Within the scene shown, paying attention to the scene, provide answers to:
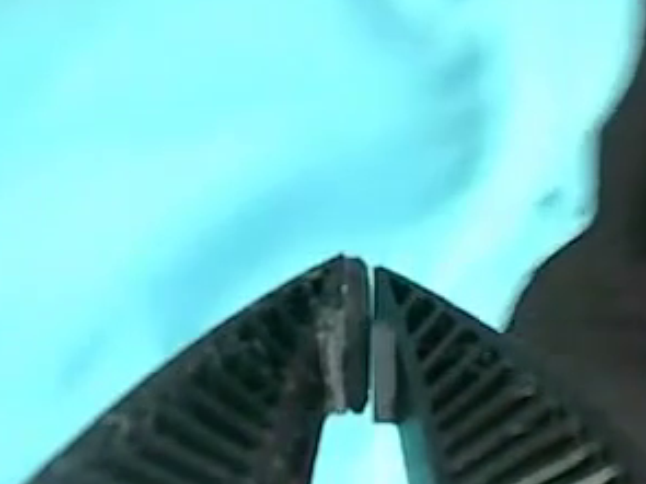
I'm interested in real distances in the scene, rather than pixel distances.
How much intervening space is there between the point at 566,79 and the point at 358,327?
0.321 ft

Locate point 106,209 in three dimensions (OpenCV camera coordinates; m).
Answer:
(-0.045, -0.007, 0.212)

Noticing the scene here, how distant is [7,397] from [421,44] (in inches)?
4.57

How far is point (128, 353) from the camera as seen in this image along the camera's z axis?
0.724 feet

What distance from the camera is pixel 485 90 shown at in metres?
0.20

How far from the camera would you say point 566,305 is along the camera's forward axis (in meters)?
0.22

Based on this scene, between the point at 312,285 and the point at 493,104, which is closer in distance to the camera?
the point at 312,285

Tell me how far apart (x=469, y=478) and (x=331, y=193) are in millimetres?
120

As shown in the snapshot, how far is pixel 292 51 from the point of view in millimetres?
202

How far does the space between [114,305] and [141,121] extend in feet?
0.13

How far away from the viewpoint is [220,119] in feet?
0.68

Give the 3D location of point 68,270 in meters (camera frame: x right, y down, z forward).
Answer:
(-0.053, 0.006, 0.216)

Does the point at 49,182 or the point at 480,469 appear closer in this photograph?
the point at 480,469

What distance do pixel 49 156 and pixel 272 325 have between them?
0.11 metres

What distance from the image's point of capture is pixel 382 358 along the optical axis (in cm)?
12.1

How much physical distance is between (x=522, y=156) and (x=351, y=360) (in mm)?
96

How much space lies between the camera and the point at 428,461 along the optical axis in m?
0.10

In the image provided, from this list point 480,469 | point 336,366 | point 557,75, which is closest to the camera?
point 480,469

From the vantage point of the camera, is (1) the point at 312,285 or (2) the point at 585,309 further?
(2) the point at 585,309

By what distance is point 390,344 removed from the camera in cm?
11.9

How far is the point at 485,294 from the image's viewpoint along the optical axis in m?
0.21

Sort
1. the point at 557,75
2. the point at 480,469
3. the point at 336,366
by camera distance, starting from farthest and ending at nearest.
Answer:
the point at 557,75
the point at 336,366
the point at 480,469

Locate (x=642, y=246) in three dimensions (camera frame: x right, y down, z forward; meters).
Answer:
(0.069, 0.001, 0.211)
